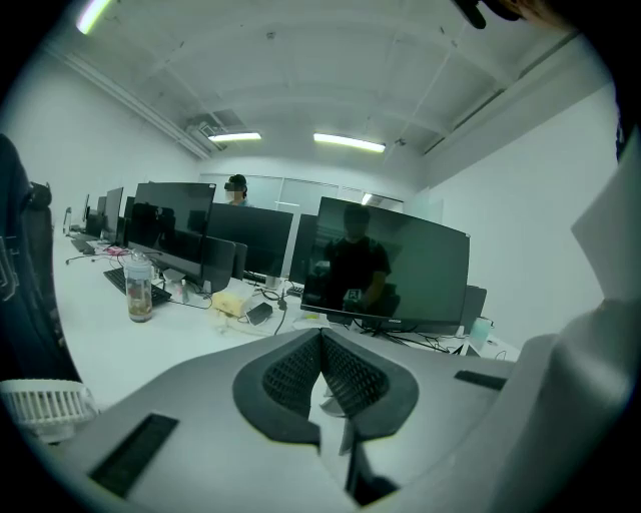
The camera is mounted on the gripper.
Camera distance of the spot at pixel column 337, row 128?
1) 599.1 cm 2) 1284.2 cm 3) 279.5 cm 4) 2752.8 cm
3)
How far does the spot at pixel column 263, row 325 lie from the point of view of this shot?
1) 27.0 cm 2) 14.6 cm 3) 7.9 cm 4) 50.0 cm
4)
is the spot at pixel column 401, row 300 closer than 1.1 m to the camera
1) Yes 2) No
1)
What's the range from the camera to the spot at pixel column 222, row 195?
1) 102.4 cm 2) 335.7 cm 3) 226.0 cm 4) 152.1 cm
2)
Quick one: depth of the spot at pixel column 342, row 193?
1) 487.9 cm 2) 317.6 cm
2)
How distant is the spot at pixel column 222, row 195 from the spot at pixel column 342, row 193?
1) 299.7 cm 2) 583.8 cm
1)
